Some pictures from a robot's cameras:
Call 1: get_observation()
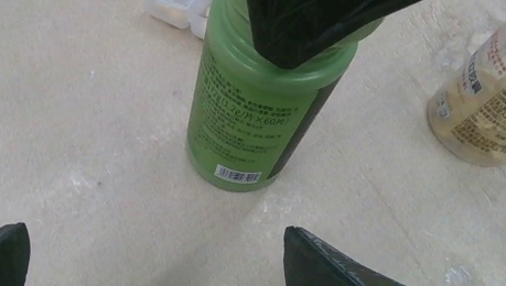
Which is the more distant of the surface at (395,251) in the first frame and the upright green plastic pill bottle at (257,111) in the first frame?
The surface at (395,251) in the first frame.
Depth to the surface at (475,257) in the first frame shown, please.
23.4cm.
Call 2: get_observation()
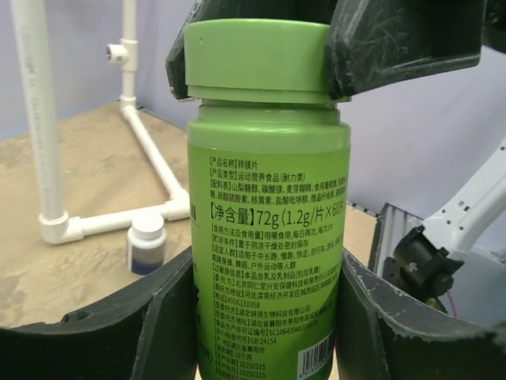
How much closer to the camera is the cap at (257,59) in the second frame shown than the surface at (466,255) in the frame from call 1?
15.5cm.
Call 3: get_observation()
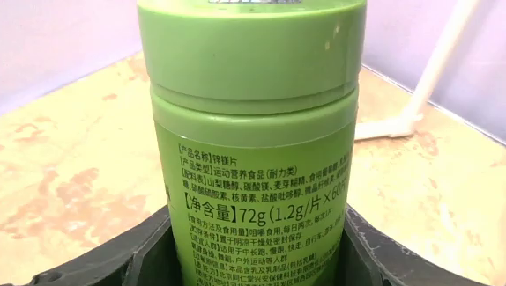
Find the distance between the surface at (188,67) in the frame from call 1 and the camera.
25.1cm.
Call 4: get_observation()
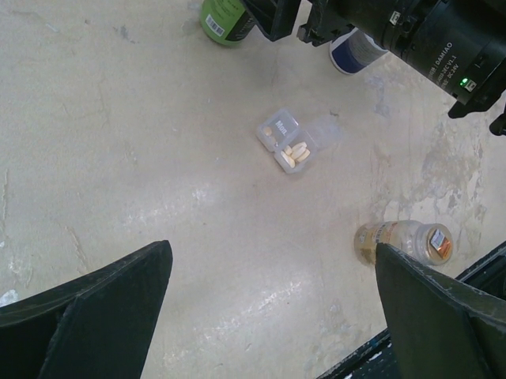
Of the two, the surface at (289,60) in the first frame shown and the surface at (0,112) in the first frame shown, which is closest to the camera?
The surface at (289,60) in the first frame shown.
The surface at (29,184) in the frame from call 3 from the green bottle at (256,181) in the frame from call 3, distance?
53.5cm.
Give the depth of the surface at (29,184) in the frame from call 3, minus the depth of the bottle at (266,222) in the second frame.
43.5cm.
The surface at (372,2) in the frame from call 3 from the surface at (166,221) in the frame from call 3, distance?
74.2cm.
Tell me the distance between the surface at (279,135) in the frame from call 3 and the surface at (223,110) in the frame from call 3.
1.2cm.
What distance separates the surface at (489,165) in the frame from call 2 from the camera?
41.8cm.
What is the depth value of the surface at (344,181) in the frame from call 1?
23.8cm.
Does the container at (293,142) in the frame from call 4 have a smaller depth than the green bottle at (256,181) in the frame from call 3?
No.
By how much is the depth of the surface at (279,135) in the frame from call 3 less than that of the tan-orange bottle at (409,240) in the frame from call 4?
23.3cm.
